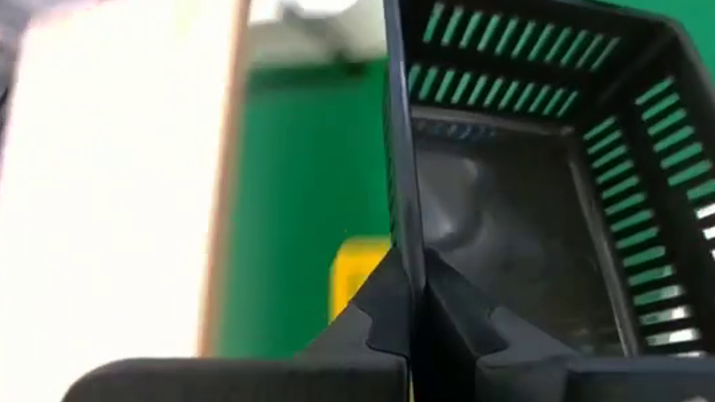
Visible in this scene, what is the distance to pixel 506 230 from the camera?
0.568ft

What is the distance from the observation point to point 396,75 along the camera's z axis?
0.121m

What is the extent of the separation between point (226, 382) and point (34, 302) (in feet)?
0.961

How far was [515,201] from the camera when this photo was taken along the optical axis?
181 mm

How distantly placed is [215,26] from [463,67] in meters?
0.129

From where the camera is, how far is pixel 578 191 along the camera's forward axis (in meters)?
0.190

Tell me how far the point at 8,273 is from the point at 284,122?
226 mm

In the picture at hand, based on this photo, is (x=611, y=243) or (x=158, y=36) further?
(x=158, y=36)

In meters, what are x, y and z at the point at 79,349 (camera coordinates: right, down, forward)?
(-0.150, 0.080, 0.237)

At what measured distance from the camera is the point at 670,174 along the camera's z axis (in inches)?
6.24

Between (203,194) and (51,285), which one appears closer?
(203,194)

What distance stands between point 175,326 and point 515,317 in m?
0.176

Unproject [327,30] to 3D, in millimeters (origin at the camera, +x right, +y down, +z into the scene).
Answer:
(-22, -124, 312)

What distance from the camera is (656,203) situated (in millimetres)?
163

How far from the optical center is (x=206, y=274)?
200 mm

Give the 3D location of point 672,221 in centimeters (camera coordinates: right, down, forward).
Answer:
(11.8, 0.7, 15.6)

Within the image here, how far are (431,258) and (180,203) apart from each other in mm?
154

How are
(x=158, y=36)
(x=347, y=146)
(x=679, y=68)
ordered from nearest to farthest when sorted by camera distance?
(x=679, y=68) < (x=158, y=36) < (x=347, y=146)

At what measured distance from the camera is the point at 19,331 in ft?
0.866

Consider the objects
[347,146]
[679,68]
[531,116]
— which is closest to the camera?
[679,68]

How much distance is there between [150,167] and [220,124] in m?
0.050

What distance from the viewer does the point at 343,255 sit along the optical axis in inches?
10.63
